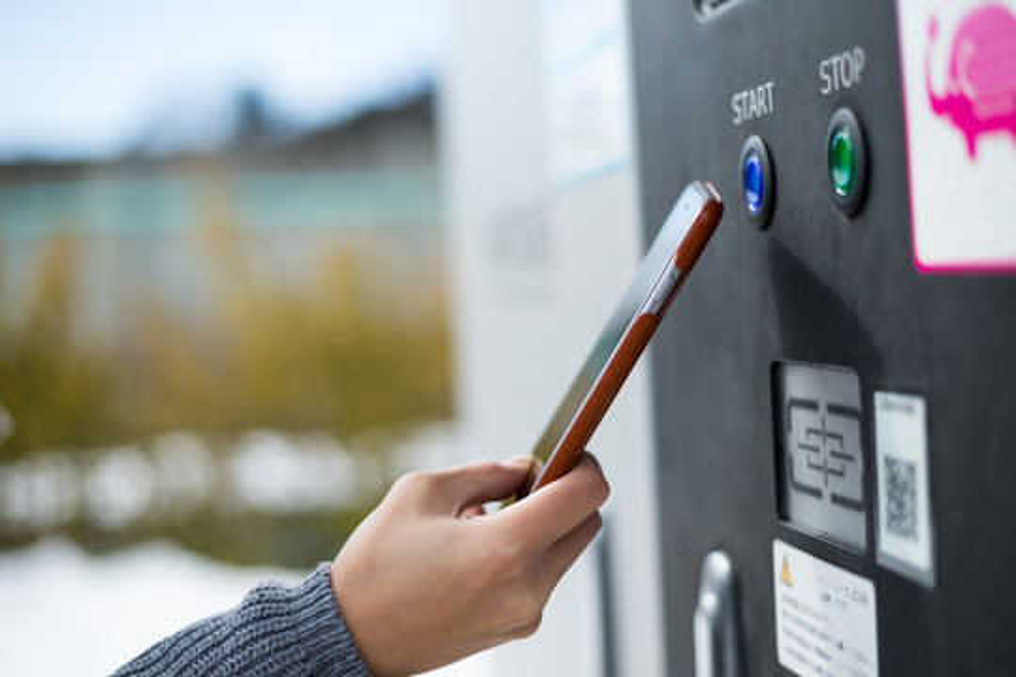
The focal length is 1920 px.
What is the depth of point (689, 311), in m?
0.73
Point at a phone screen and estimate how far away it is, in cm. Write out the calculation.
Location: (623, 318)
Edges: (537, 469), (702, 187)
Apparent size = √((702 - 537)² + (469 - 187)²) = 327 px
Physical size ≈ 11.1 cm
Distance = focal length × physical size / apparent size = 1920 × 11.1 / 327 = 65.2 cm
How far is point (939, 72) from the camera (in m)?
0.54
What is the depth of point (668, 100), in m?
0.74
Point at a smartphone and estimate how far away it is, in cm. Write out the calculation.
Location: (625, 331)
Edges: (520, 497), (712, 188)
Apparent size = √((712 - 520)² + (497 - 188)²) = 364 px
Physical size ≈ 11.9 cm
Distance = focal length × physical size / apparent size = 1920 × 11.9 / 364 = 62.8 cm
